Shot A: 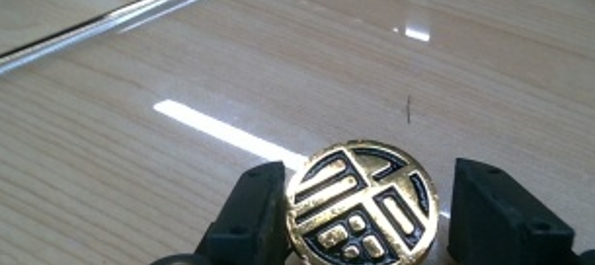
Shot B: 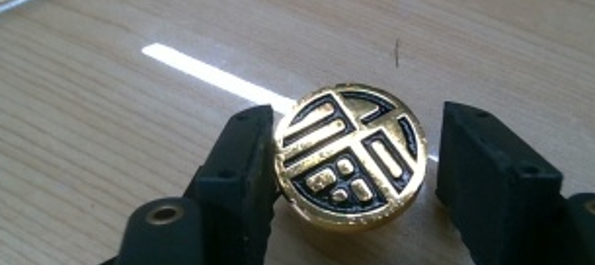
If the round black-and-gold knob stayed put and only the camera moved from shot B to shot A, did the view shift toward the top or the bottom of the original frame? The top.
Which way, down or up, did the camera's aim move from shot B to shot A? Up.
